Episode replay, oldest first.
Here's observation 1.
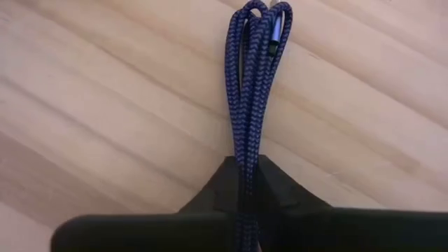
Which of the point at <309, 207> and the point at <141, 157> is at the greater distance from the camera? The point at <141, 157>.
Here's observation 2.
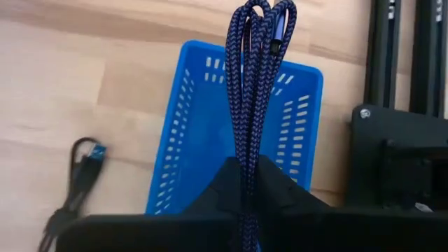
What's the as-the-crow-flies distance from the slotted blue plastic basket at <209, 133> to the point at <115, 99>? 9.6cm.
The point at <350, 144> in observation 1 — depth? 10.4cm.
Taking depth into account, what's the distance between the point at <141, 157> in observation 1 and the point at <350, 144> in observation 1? 9.5cm.
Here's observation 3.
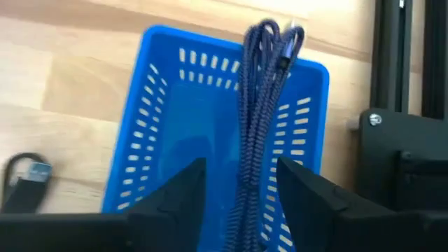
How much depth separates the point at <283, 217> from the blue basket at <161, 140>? 2.6cm.
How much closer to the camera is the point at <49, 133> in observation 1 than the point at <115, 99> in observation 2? 11.8cm.
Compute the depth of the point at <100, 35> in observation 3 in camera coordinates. 17.9cm.
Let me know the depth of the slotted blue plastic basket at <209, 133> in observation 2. 21.9cm.
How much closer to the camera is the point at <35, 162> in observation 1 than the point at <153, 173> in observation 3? 7.0cm.
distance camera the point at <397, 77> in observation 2 25.0cm.
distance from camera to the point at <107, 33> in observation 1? 10.3cm.
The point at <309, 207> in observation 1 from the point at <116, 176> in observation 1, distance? 7.9cm.
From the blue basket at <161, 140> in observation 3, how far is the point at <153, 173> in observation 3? 2.5cm.
